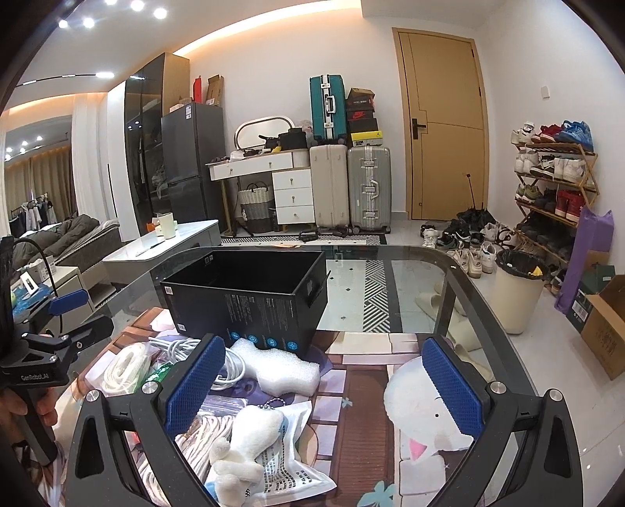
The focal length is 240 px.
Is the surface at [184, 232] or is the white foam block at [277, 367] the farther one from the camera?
The farther one is the surface at [184, 232].
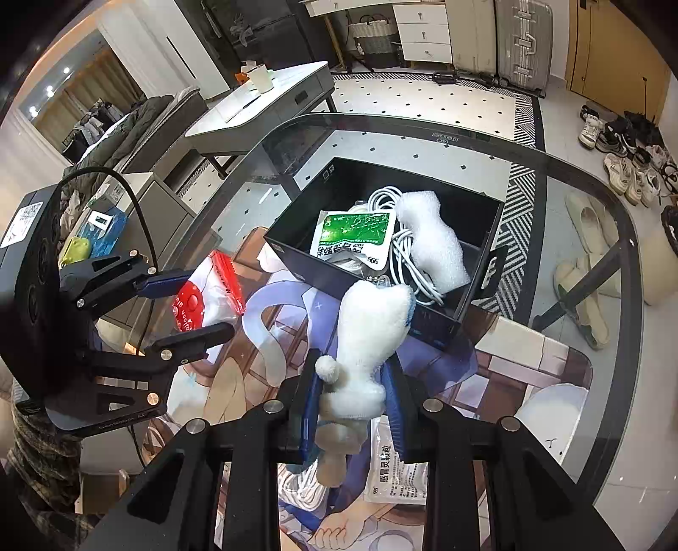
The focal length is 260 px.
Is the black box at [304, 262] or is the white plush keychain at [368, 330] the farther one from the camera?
The farther one is the black box.
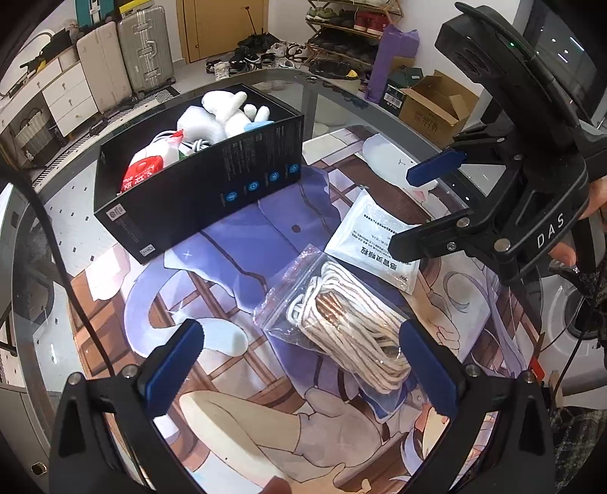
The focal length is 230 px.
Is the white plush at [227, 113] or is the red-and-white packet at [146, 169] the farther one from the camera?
The farther one is the white plush.
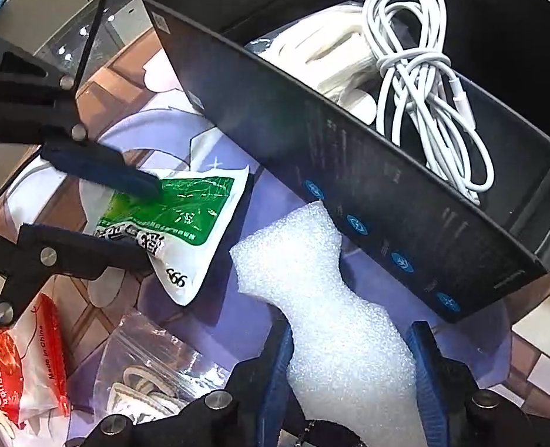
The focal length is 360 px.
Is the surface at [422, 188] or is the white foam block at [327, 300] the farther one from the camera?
The farther one is the white foam block at [327, 300].
